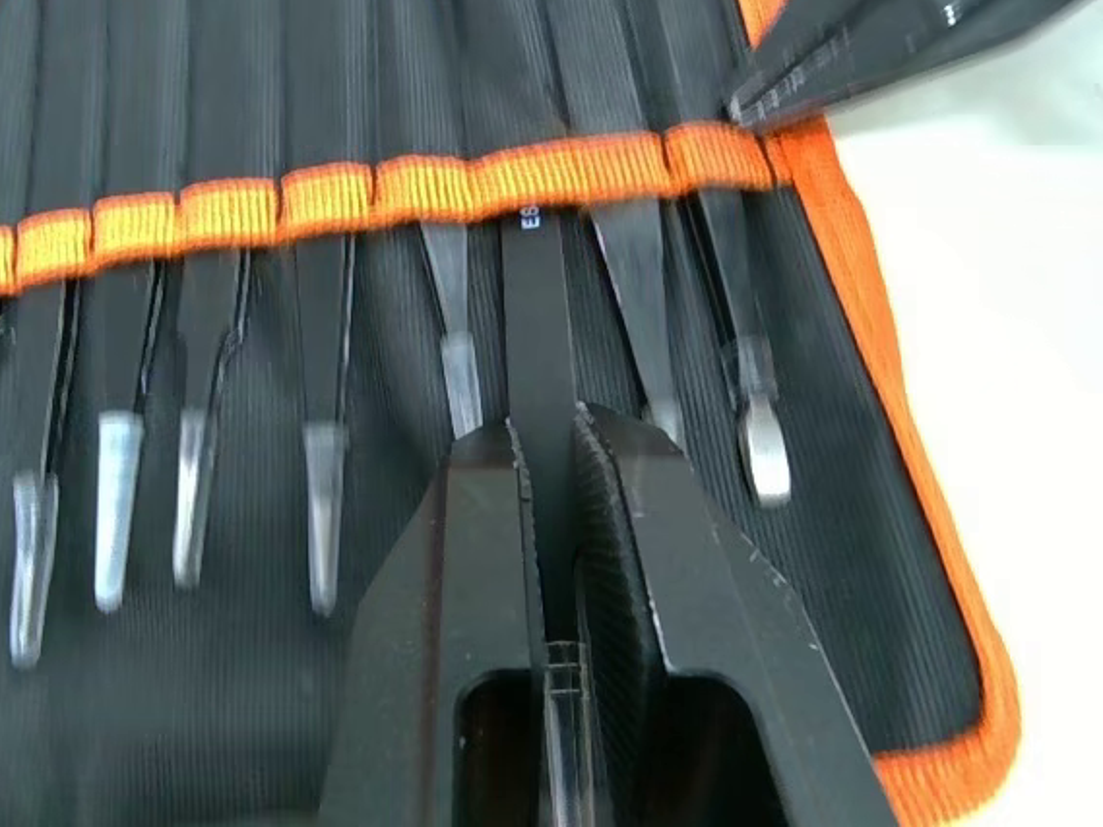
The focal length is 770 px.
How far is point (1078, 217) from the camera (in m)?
0.12
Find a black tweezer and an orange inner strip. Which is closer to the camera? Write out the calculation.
Black tweezer: pixel (214, 279), depth ≈ 12.6 cm
Orange inner strip: pixel (937, 783), depth ≈ 9.8 cm
Comparison: 9.8 < 12.6
Answer: orange inner strip
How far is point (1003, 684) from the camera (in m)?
0.10
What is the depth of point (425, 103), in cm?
13.4
